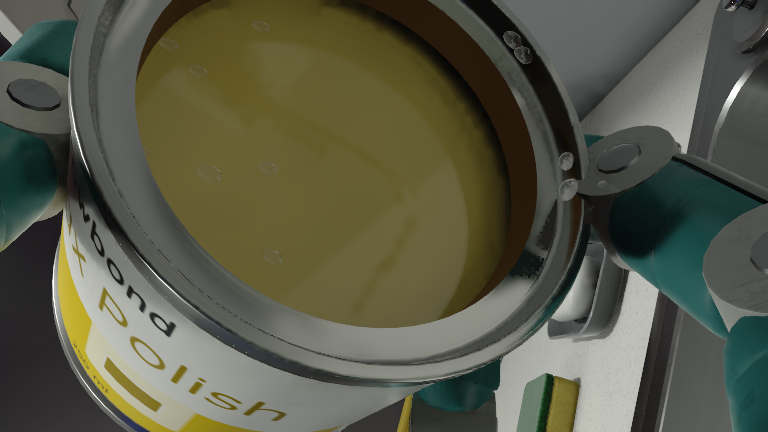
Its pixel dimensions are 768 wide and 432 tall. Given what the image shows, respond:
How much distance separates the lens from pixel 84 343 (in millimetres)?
118

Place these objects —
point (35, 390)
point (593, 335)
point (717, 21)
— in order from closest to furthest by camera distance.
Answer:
point (717, 21), point (593, 335), point (35, 390)

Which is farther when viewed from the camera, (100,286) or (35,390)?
(35,390)

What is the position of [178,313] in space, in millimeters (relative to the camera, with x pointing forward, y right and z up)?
(80, -23, -11)

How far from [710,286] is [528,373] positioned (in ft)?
2.495

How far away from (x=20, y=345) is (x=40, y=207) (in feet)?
5.476

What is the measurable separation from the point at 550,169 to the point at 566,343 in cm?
62.8

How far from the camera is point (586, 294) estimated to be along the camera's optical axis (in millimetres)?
607

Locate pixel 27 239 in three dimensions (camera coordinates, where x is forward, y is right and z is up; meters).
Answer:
(1.608, -0.802, -0.053)

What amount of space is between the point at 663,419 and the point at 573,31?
417 millimetres

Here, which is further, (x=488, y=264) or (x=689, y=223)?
(x=488, y=264)

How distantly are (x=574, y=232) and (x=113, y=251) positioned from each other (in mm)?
62

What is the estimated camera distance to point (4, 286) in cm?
158.2

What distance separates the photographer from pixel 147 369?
10.1cm

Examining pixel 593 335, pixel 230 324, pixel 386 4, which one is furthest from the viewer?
pixel 593 335

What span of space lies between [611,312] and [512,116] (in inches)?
20.24

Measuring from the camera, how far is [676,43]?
0.651m

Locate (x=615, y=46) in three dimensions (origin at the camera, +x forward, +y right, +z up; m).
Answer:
(0.733, 0.238, 0.174)

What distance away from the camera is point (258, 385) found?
0.089 meters

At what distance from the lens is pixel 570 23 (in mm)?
717

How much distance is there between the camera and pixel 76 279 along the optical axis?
106 millimetres

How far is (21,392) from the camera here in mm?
1536

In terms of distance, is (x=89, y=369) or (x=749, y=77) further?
(x=749, y=77)
